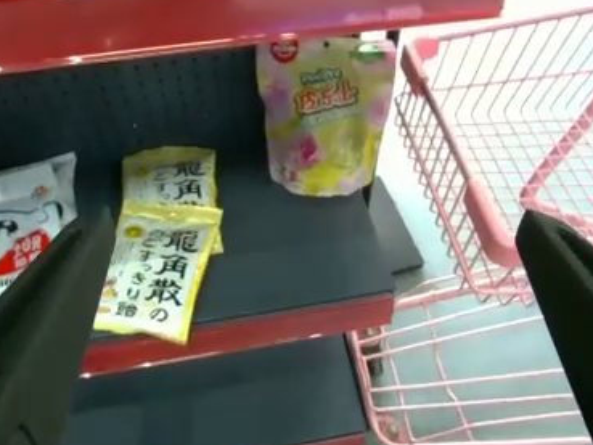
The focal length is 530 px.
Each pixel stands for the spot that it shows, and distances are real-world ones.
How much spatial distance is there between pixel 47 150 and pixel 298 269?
396mm

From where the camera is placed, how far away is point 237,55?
2.263ft

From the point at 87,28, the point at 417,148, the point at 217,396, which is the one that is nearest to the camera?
the point at 87,28

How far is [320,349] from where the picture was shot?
1.026 meters

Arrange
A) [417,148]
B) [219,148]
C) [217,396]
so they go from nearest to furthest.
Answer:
1. [417,148]
2. [219,148]
3. [217,396]

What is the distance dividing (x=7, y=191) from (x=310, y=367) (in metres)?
0.613

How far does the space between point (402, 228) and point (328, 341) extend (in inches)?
15.02

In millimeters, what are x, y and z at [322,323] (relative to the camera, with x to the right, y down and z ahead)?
(32, 129, 663)

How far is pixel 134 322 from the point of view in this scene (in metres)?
0.596

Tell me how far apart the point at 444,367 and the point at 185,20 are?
0.978m

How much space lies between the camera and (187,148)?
776 mm

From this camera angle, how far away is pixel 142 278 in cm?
62.7

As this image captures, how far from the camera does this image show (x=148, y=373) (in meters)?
0.981

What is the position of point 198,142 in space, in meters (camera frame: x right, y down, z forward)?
(-0.145, -0.117, 0.782)

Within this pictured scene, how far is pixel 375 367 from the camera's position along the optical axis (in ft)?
3.442

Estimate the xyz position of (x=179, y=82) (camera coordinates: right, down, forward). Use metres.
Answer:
(-0.156, -0.185, 0.705)

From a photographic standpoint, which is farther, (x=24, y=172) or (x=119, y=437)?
(x=119, y=437)

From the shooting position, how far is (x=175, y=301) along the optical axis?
2.004ft

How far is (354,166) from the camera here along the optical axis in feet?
2.373

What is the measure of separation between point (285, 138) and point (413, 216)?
0.721 meters

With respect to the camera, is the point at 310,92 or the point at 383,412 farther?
the point at 383,412

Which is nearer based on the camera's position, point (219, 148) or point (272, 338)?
point (272, 338)

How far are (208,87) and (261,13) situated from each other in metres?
0.426
